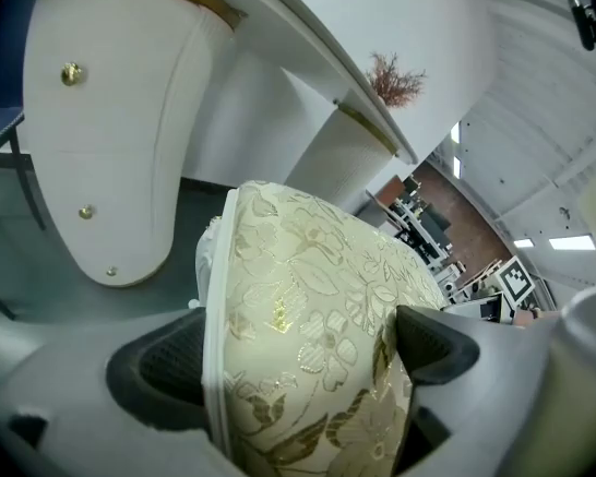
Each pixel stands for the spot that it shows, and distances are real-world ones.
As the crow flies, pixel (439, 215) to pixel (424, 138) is 7.9 ft.
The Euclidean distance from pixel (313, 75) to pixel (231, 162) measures 1.9 ft.
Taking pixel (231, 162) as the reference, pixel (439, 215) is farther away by 6.4 ft.
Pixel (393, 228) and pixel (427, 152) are 3.1 ft apart.
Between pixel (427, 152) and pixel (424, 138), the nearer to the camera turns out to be pixel (424, 138).
